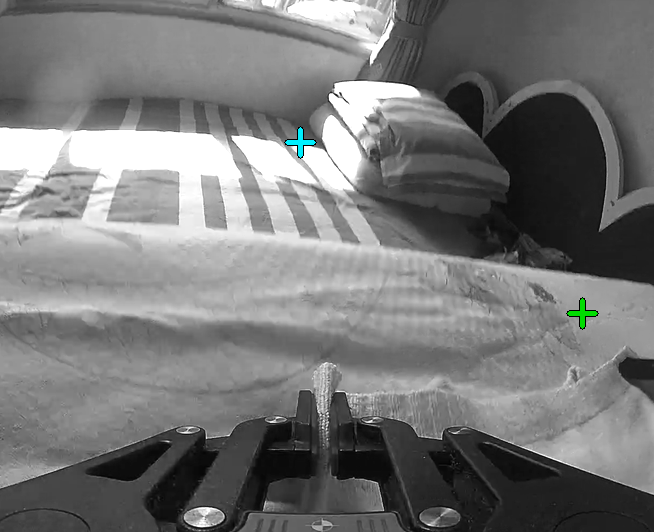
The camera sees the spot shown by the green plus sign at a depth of 37 cm.
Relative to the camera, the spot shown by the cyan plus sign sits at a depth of 145 cm.
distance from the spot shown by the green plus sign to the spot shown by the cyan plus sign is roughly 125 cm
